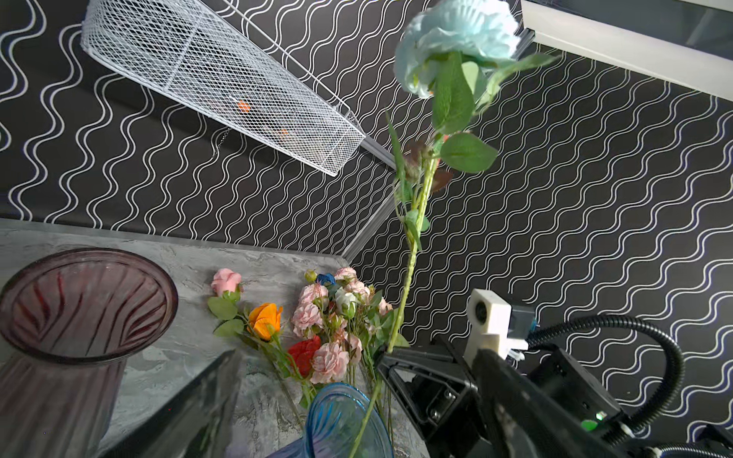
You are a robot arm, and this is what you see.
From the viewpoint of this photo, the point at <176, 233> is 560 mm away.
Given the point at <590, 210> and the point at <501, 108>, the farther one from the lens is the point at <501, 108>.
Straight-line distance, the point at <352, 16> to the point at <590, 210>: 709 mm.
